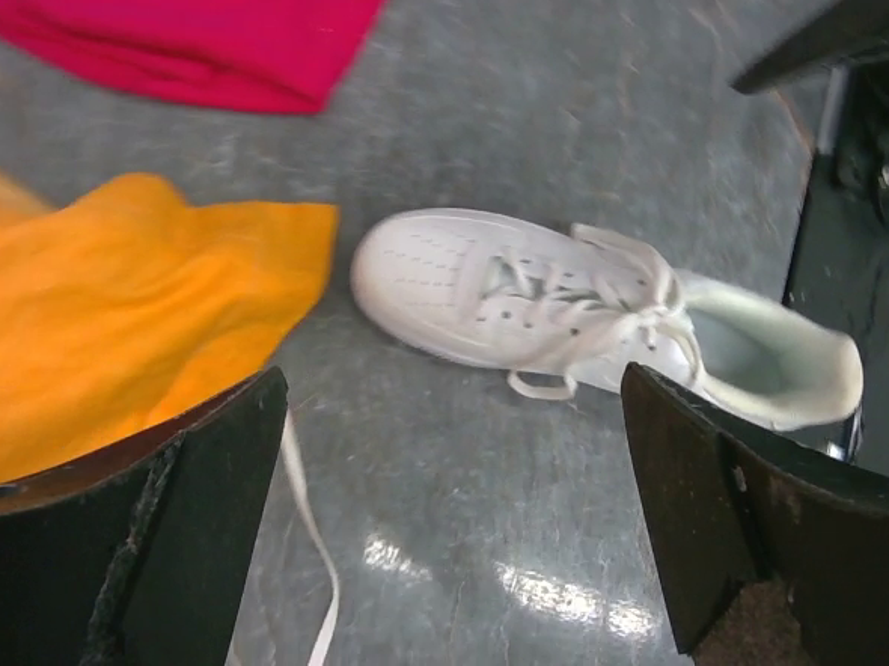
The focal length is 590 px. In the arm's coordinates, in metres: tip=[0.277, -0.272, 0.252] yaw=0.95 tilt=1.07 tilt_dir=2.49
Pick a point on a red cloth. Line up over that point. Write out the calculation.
Red cloth: pixel (247, 26)
Going straight down, the gripper lands at: (438, 404)
Offset right in the picture ≈ -0.128 m
Offset up in the picture ≈ 0.250 m
Picture right, in the arm's axes = (cos(yaw), sin(yaw)) = (cos(0.95), sin(0.95)) = (0.582, 0.813)
Picture up, in the arm's axes = (-sin(yaw), cos(yaw)) = (-0.813, 0.582)
Move = offset right × picture right + offset up × picture up = -0.128 × (0.582, 0.813) + 0.250 × (-0.813, 0.582) = (-0.278, 0.041) m
Goal = tip + move = (0.277, -0.272) + (-0.278, 0.041) = (-0.001, -0.231) m
Length of the move = √((-0.278)² + 0.041²) = 0.281 m
Lined up before moving (within 0.02 m)? 0.281 ≥ 0.02, so no
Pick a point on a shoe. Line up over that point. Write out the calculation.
Shoe: pixel (475, 288)
Going straight down, the gripper lands at: (438, 404)
Offset right in the picture ≈ 0.020 m
Offset up in the picture ≈ 0.062 m
Picture right, in the arm's axes = (cos(yaw), sin(yaw)) = (cos(0.95), sin(0.95)) = (0.582, 0.813)
Picture up, in the arm's axes = (-sin(yaw), cos(yaw)) = (-0.813, 0.582)
Move = offset right × picture right + offset up × picture up = 0.020 × (0.582, 0.813) + 0.062 × (-0.813, 0.582) = (-0.039, 0.052) m
Goal = tip + move = (0.277, -0.272) + (-0.039, 0.052) = (0.238, -0.220) m
Length of the move = √((-0.039)² + 0.052²) = 0.065 m
Lined up before moving (within 0.02 m)? 0.065 ≥ 0.02, so no
